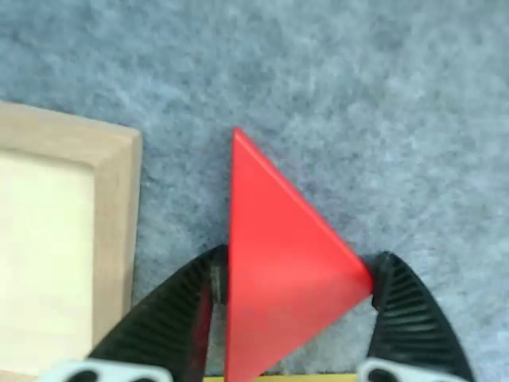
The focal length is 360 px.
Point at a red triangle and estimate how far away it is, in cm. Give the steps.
Position in the image: (297, 278)
Endpoints: (229, 254), (358, 259)
Size in pixels = √((358 − 229)² + (259 − 254)²) = 129 px
True size ≈ 3.9 cm
Distance from the camera = focal length × true size / size in pixels = 360 × 3.9 / 129 = 10.9 cm
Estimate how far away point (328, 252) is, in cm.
10.6
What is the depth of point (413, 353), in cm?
7.9
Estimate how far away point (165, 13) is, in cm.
8.8
